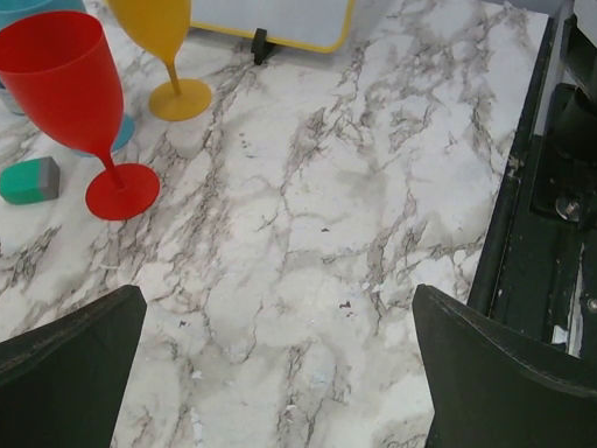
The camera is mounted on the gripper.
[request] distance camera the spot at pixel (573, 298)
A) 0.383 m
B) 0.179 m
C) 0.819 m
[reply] A) 0.383 m
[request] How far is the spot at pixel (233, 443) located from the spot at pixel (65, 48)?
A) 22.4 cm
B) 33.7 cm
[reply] B) 33.7 cm
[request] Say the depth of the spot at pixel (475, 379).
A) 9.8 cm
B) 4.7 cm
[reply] A) 9.8 cm
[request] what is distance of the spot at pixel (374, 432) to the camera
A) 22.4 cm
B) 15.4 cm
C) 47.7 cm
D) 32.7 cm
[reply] D) 32.7 cm
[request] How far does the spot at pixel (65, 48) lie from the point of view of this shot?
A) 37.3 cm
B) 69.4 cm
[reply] A) 37.3 cm
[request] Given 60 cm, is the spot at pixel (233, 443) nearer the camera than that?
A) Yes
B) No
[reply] A) Yes
